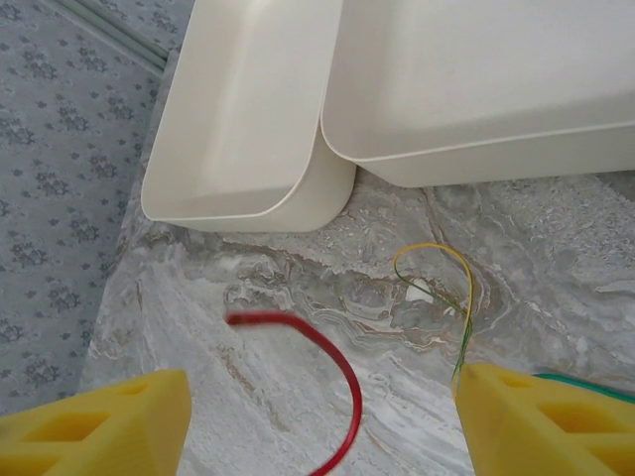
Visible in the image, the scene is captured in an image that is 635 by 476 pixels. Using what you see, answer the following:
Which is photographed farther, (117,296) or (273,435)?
(117,296)

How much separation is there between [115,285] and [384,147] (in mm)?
470

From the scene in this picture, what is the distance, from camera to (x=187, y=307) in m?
0.459

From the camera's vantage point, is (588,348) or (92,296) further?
(92,296)

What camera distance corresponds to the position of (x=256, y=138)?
462mm

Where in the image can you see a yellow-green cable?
(451, 288)

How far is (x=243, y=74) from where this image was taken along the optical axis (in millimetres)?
518

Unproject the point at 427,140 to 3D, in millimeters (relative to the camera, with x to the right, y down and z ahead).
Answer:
(88, -80, 314)

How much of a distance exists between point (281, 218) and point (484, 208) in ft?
0.507

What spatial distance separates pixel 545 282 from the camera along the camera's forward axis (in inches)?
9.43

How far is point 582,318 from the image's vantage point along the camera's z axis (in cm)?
22.3

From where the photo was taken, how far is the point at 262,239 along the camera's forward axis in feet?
1.348

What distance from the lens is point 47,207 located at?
0.607 metres

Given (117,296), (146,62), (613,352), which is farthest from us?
(146,62)

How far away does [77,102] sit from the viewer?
647 mm

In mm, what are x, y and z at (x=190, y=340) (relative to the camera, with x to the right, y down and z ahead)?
(-147, 116, 440)

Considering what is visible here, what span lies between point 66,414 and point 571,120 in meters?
0.299

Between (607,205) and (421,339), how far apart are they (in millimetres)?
144
